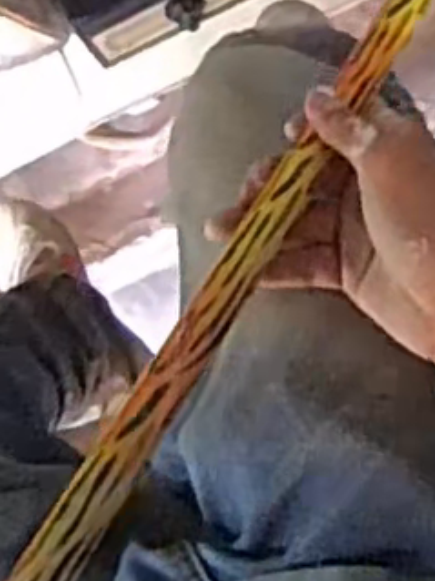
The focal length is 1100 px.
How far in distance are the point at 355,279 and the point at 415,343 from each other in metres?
0.047

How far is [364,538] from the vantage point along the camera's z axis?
1.627 feet

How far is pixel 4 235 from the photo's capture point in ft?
3.758

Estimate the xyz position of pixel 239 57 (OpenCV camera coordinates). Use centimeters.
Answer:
(1.2, -12.9, 59.8)

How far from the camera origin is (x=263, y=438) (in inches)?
21.04

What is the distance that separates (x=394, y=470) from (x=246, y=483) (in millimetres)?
82

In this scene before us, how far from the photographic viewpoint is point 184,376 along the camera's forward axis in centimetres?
45.2

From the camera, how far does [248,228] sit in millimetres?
483

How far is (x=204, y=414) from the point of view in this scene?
54.8 centimetres

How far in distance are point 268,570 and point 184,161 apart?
22.0 cm

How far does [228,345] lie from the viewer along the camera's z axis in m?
0.541

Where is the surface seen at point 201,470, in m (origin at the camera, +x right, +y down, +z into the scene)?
(-0.008, 0.089, 0.553)

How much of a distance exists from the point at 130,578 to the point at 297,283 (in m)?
0.174

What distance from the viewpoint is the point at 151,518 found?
0.615 m

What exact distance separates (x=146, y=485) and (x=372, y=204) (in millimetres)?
235

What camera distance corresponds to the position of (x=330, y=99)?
50.3 cm

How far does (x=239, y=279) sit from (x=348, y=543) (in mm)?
130

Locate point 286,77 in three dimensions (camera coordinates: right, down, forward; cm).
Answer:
(3.8, -11.9, 60.3)
